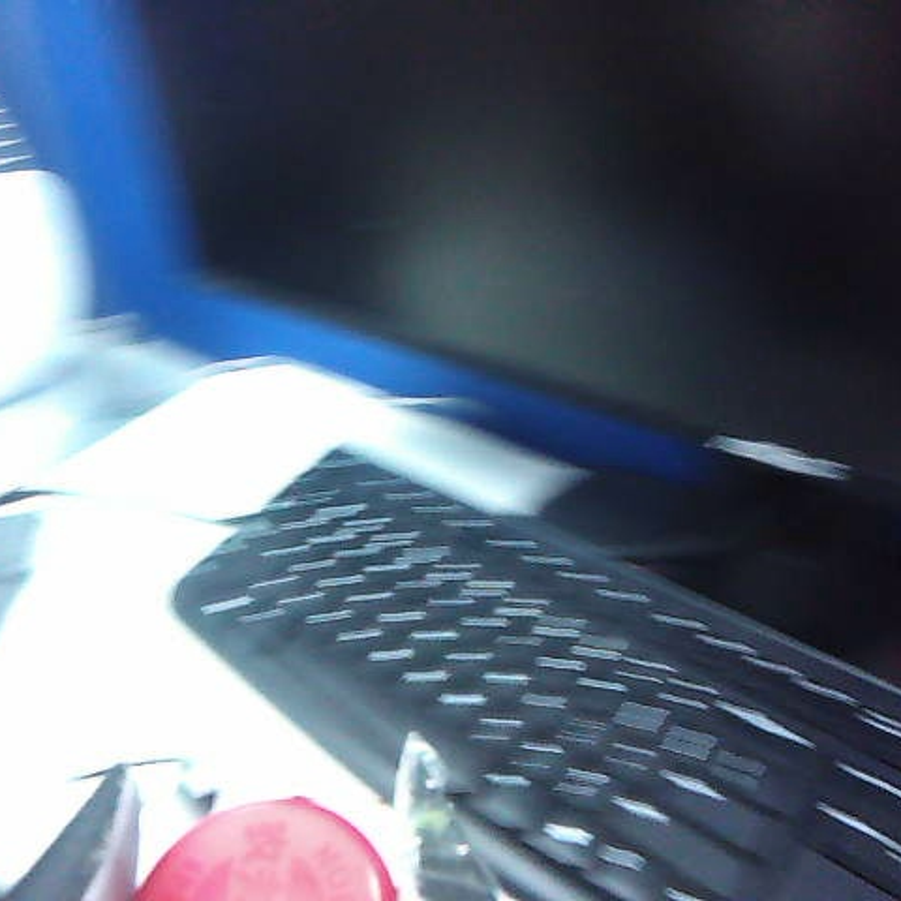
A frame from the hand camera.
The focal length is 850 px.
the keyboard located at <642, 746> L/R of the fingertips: Right.
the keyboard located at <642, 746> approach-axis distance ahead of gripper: 16 centimetres.
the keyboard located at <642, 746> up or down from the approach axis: Down.
